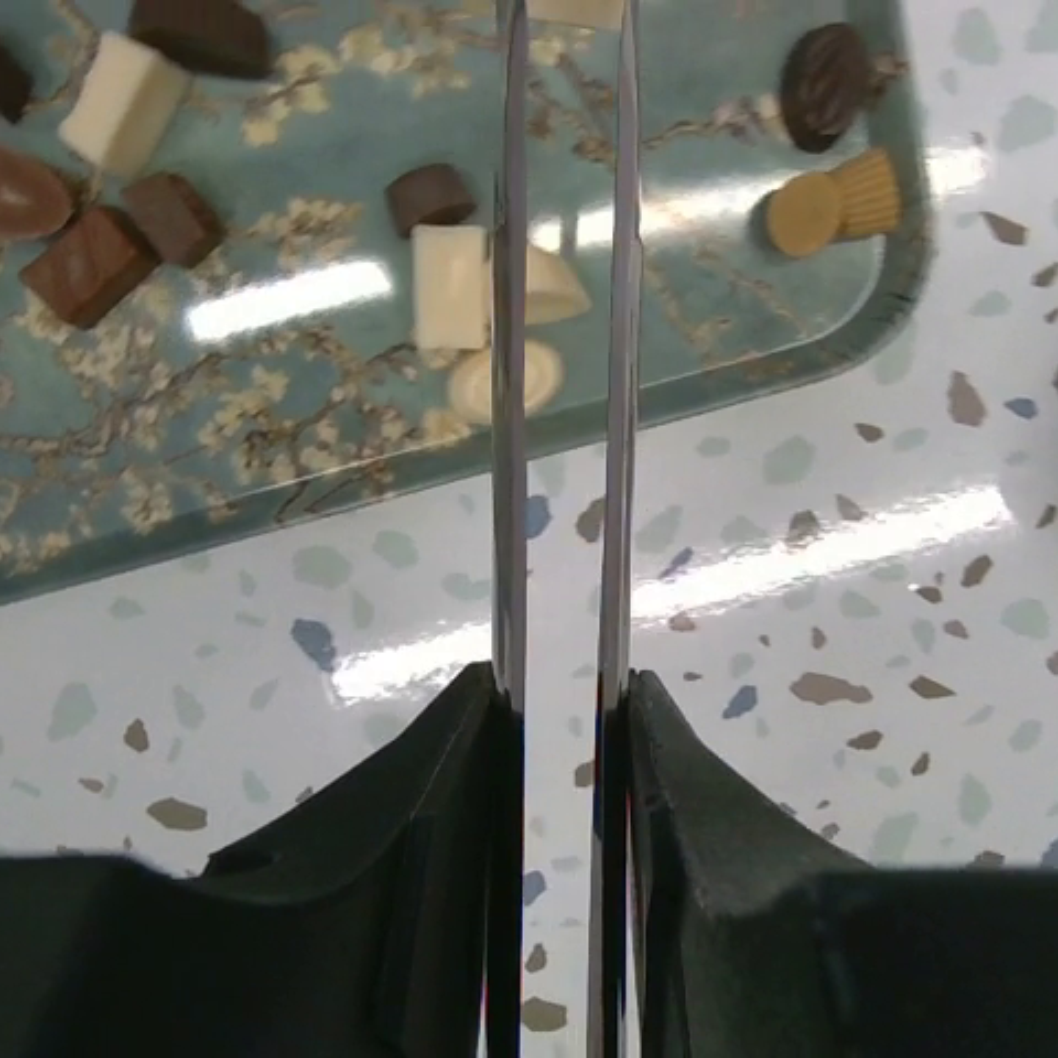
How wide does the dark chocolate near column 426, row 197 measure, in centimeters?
Best guess: 2.3 centimeters.
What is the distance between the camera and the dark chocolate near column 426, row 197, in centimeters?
25.1 centimeters from the camera.
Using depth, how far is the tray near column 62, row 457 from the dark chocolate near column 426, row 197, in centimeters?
Somewhere around 14.7 centimeters.
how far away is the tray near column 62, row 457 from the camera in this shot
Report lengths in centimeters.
Roughly 27.7 centimeters from the viewpoint.
